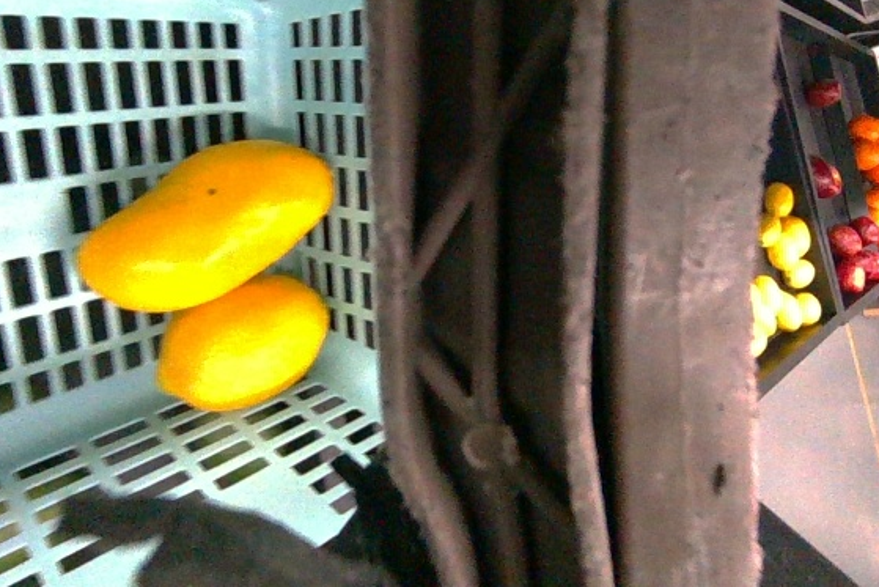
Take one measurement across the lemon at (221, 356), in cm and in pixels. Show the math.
Physical size ≈ 8.4 cm
Edge pixels: (160, 385), (327, 308)
Size in pixels = √((327 - 160)² + (385 - 308)²) = 184 px
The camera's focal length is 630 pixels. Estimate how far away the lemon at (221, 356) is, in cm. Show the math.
Depth = focal length × physical size / size in pixels = 630 × 8.4 / 184 = 28.8 cm
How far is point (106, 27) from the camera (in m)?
0.276
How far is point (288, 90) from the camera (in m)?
0.322
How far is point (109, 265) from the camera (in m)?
0.255
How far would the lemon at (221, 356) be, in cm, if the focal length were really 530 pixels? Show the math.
Depth = focal length × physical size / size in pixels = 530 × 8.4 / 184 = 24.2 cm
